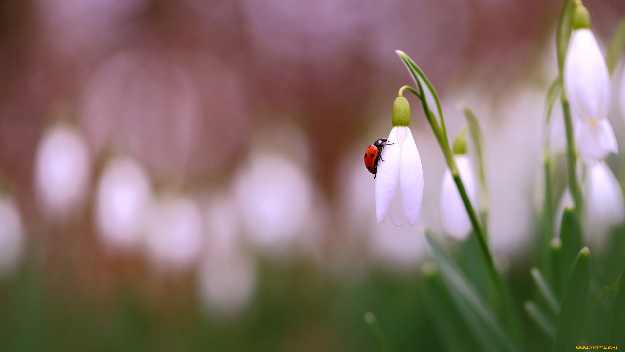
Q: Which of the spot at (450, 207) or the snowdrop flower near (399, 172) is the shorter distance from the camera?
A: the snowdrop flower near (399, 172)
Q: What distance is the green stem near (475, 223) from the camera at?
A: approx. 8.4 centimetres
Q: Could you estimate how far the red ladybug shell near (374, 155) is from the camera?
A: approx. 9.6 centimetres
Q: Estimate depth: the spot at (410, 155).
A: approx. 8.3 centimetres
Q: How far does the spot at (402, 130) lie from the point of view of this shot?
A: approx. 8.4 centimetres
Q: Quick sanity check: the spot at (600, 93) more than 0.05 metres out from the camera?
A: yes
